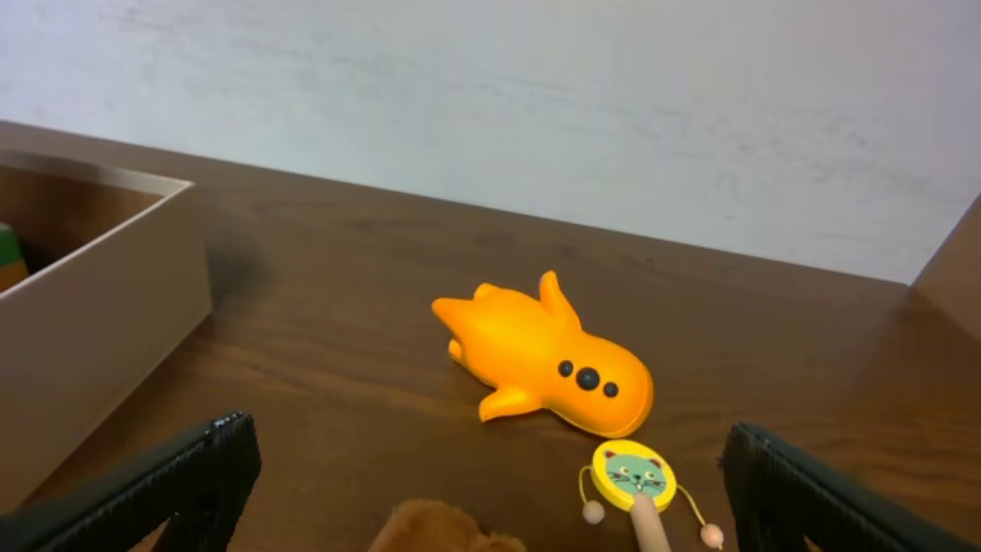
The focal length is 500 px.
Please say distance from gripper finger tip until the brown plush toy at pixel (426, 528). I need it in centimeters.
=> 12.2 centimeters
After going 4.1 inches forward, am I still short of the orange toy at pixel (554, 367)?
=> yes
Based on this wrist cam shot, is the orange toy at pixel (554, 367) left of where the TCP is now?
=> no
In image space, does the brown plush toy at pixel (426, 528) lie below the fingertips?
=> yes
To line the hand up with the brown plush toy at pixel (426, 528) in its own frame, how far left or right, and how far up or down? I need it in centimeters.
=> 2.4 centimeters left / 10.1 centimeters down
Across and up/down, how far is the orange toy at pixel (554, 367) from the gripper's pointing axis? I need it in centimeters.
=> 4.0 centimeters right / 10.6 centimeters down
